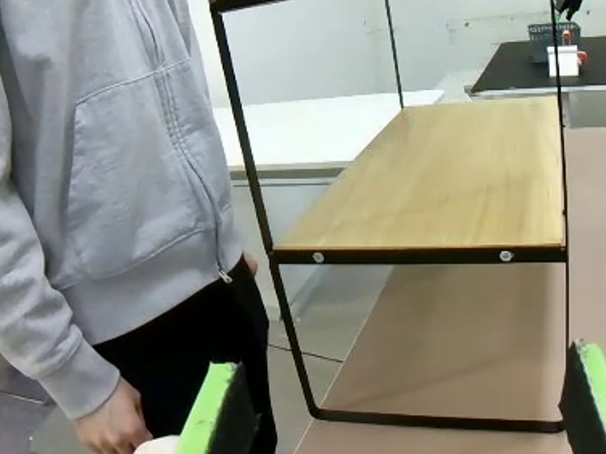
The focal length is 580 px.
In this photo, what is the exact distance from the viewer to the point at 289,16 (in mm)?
2400

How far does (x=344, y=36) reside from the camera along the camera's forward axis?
2907 mm

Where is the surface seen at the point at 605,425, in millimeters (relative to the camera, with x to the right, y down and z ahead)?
(58, 40, 98)

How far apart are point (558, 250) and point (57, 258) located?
50.2cm

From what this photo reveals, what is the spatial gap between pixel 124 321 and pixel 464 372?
379mm

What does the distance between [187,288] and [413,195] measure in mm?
346

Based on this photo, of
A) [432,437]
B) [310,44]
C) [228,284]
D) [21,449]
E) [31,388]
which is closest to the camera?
[432,437]

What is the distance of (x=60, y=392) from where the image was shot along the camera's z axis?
22.82 inches

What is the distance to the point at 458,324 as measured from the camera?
549mm

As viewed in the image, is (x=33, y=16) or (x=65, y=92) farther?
(x=65, y=92)

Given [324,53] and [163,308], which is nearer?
[163,308]

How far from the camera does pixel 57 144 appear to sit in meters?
0.57

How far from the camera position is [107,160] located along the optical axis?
23.43 inches

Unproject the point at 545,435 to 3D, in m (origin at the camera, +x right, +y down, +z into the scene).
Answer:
(0.177, 0.158, 0.390)

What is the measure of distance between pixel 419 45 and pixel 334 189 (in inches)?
125.03

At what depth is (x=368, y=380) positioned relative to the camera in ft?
1.64

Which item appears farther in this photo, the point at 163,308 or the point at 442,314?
the point at 163,308

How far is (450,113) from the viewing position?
0.65 meters

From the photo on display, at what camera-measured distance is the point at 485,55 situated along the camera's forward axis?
3.35 meters

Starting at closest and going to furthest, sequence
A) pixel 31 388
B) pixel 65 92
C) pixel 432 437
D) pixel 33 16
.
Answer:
1. pixel 432 437
2. pixel 33 16
3. pixel 65 92
4. pixel 31 388

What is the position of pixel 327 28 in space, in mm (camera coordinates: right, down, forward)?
(112, -973, 2750)

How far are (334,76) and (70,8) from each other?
93.04 inches

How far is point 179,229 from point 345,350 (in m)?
1.39
